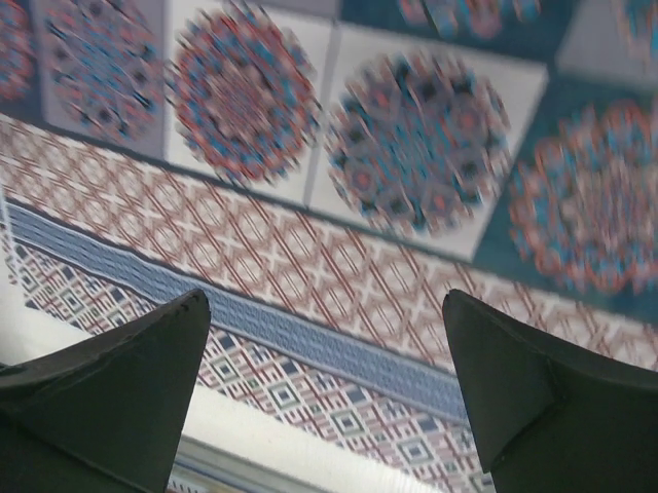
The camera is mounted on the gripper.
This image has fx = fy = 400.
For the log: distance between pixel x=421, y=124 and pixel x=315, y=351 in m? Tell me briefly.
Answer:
Around 0.196 m, point to point.
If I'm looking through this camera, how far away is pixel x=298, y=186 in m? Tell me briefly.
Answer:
Roughly 0.275 m.
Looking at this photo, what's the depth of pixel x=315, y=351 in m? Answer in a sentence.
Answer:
Pixel x=315, y=351 sits about 0.330 m away.
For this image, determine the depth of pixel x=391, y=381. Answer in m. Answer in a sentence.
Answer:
The camera is 0.318 m from pixel x=391, y=381.
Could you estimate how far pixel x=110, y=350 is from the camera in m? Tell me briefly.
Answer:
0.087 m from the camera.
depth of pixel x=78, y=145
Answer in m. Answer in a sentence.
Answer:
It's roughly 0.326 m from the lens.
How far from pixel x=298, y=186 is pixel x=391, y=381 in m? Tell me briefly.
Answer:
Approximately 0.170 m.
